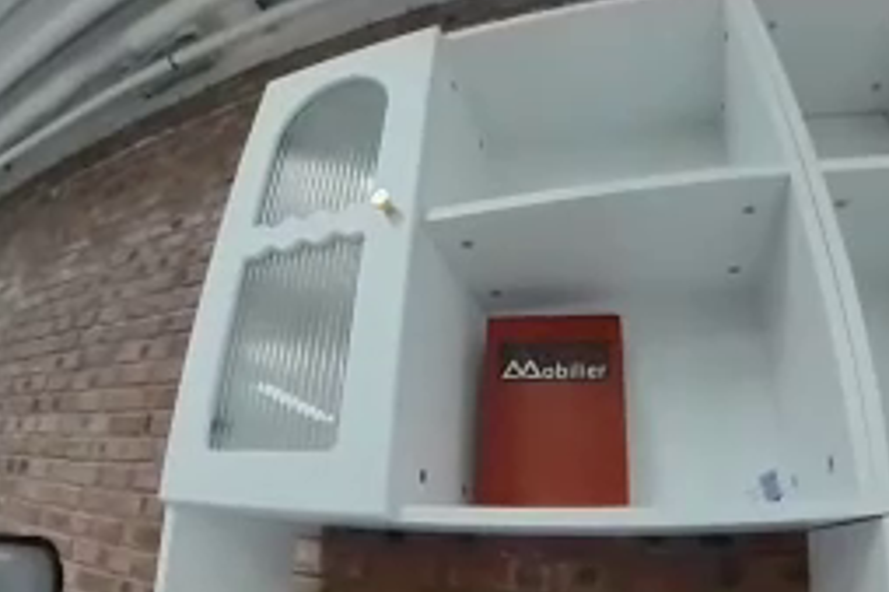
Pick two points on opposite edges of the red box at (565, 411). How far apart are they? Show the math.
Actual size ~ 17.0 cm
Edges: (481, 411), (624, 411)
Size in pixels = 624 - 481 = 143 px
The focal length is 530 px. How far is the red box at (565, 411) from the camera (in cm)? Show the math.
Distance = focal length * actual size / size in pixels = 530 * 17.0 / 143 = 63.0 cm
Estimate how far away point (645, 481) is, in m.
0.62
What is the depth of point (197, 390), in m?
0.58
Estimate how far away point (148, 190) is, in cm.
138.9
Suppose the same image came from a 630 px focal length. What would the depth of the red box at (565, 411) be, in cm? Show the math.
Distance = focal length * actual size / size in pixels = 630 * 17.0 / 143 = 74.9 cm
